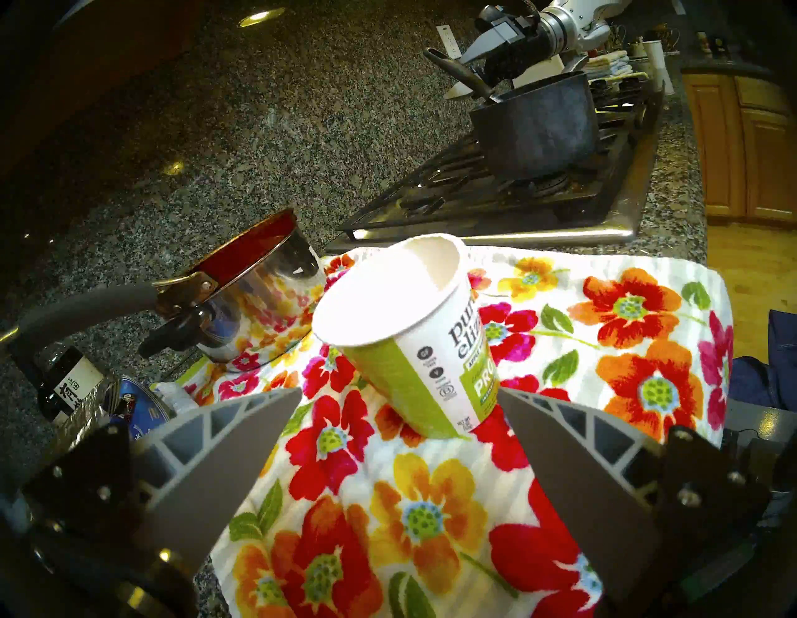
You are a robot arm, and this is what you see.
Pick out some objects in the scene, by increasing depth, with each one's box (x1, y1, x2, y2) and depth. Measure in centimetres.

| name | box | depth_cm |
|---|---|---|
| white and green paper cup | [313, 234, 499, 438] | 12.9 |
| floral dish towel | [179, 247, 733, 618] | 15.7 |
| blue metal can | [105, 376, 175, 440] | 23.5 |
| gas stovetop | [325, 79, 663, 254] | 25.8 |
| black cooking pot | [470, 72, 598, 179] | 29.7 |
| stainless steel saucepan | [0, 209, 325, 371] | 30.4 |

